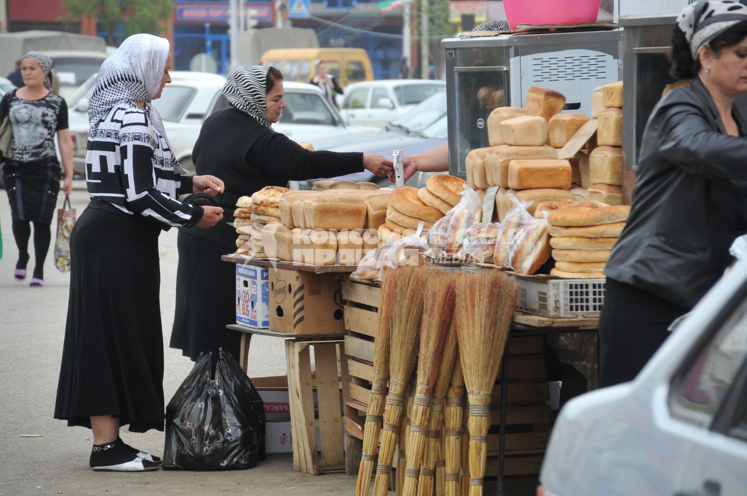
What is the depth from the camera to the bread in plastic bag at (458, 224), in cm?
849.2
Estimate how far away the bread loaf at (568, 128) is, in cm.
928.9
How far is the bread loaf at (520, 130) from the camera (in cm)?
922.7
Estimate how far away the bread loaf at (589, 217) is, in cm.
733.6
